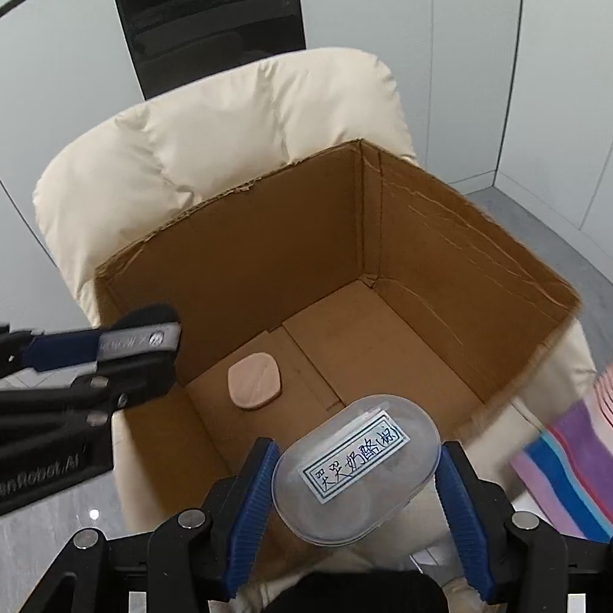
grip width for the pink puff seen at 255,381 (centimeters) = 6.4
